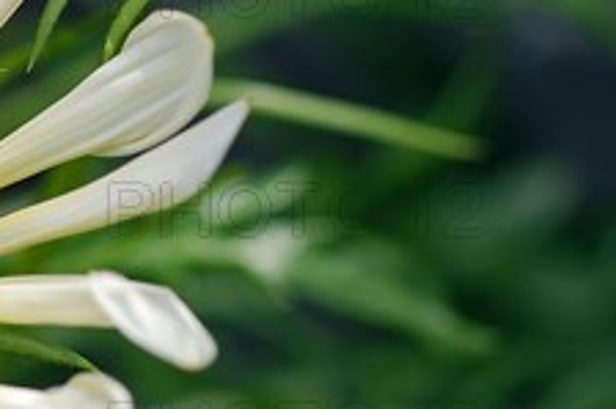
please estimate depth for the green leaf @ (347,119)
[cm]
33 cm
